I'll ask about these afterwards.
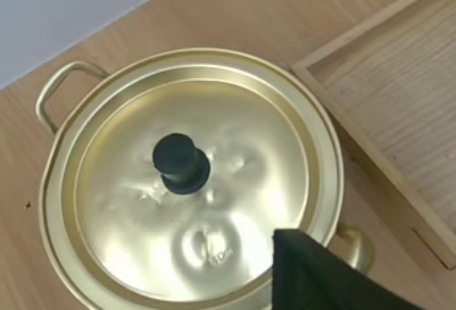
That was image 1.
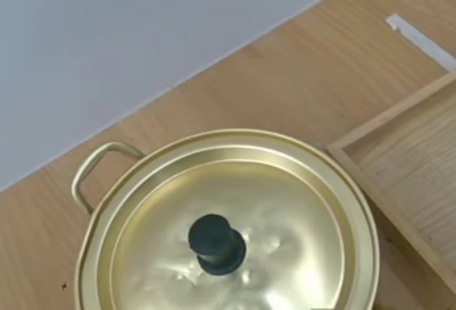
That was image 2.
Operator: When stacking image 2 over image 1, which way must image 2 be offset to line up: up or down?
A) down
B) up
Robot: B
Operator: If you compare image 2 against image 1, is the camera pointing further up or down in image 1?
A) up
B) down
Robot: B
